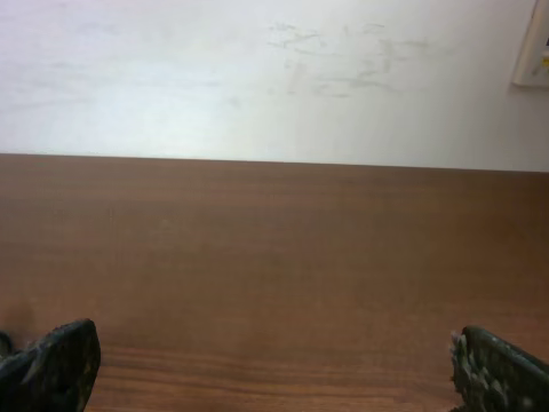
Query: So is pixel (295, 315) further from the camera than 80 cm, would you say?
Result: No
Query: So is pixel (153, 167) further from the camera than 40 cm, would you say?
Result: Yes
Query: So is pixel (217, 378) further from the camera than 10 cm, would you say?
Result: Yes
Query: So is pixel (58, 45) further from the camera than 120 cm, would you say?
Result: No
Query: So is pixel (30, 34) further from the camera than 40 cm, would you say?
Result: Yes
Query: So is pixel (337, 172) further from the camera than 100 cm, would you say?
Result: No
